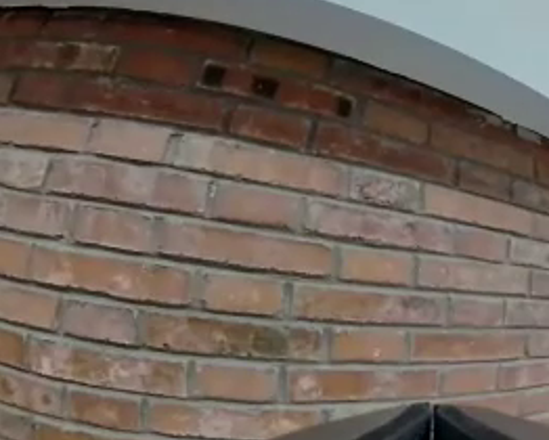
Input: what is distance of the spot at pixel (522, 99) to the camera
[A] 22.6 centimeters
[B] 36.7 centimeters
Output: [B] 36.7 centimeters
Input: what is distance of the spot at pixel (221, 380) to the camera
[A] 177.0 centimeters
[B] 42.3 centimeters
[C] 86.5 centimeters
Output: [B] 42.3 centimeters
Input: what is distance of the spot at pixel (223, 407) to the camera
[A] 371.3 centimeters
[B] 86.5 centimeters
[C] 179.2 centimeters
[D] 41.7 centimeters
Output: [D] 41.7 centimeters
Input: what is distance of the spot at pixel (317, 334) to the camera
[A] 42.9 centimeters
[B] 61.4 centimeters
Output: [A] 42.9 centimeters
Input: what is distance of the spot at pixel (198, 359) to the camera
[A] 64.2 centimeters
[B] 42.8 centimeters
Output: [B] 42.8 centimeters
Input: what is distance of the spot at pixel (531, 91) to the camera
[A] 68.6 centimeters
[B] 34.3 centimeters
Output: [B] 34.3 centimeters
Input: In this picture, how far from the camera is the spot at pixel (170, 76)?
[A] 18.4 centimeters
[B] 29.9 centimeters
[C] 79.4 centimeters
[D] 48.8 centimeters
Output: [D] 48.8 centimeters
